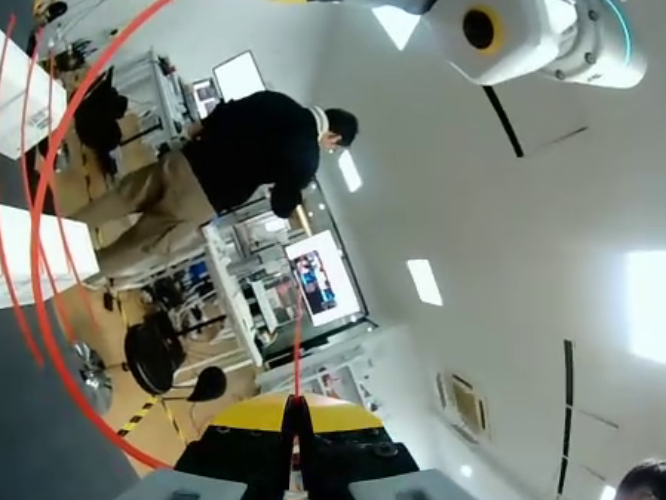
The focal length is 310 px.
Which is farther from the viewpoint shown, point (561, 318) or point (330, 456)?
point (561, 318)

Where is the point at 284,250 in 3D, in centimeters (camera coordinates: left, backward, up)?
(34.7, -220.7, 0.1)

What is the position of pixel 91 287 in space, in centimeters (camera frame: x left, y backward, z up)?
(134.5, -136.0, -20.2)

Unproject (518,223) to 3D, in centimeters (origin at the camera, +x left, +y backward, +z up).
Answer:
(-129.1, -189.0, 19.0)

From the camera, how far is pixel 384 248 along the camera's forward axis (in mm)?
4565

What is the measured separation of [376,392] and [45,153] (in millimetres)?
4862

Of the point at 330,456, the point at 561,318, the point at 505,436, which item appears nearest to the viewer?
the point at 330,456

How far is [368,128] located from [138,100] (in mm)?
2569

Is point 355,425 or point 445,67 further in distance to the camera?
point 445,67

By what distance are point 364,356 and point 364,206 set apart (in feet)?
7.26

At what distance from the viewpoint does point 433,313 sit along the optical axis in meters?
3.70

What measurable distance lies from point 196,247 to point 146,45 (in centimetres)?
219.3

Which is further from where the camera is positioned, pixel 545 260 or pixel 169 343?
pixel 169 343

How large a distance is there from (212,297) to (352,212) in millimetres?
2988

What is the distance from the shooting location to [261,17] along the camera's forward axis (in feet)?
8.29

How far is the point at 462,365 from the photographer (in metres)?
3.33

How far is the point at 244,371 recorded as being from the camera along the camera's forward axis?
158.80 inches

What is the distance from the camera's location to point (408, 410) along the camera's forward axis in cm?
448.5

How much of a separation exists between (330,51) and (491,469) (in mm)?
5837

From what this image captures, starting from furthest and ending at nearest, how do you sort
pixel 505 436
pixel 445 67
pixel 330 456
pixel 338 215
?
pixel 338 215 > pixel 505 436 > pixel 445 67 > pixel 330 456

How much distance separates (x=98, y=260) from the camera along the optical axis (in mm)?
1231

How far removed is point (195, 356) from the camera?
2608 mm

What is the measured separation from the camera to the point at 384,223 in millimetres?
4257
